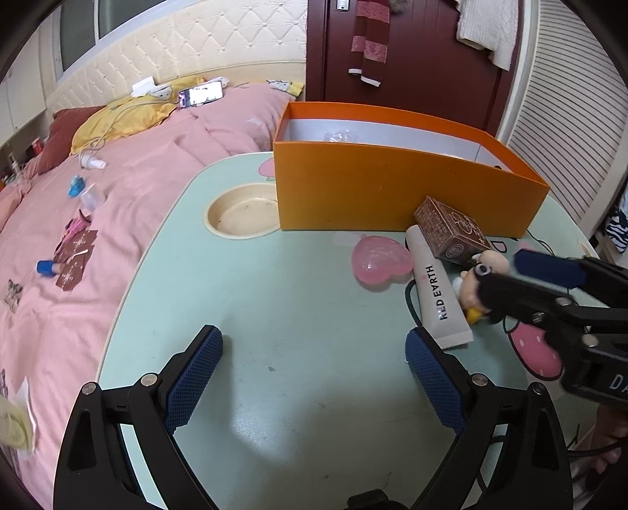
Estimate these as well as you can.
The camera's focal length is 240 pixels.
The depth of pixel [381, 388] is 4 inches.
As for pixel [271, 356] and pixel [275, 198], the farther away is pixel [275, 198].
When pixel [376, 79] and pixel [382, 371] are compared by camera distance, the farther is pixel [376, 79].
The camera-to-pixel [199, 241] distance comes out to 7 inches.
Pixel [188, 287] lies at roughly 5 inches from the camera.
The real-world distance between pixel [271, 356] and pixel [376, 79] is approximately 33 inches.
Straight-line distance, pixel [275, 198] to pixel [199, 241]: 3 inches.
